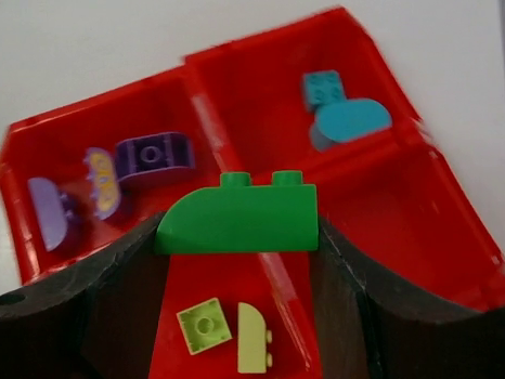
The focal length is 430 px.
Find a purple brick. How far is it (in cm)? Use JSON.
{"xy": [154, 159], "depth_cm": 33.8}
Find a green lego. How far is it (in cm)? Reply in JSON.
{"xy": [234, 217], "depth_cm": 12.5}
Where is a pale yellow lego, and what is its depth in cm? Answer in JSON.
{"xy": [253, 335], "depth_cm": 29.5}
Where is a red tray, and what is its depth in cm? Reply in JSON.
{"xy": [390, 192], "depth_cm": 36.7}
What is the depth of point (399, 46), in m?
0.422
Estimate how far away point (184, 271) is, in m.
0.336
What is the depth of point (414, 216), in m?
0.361
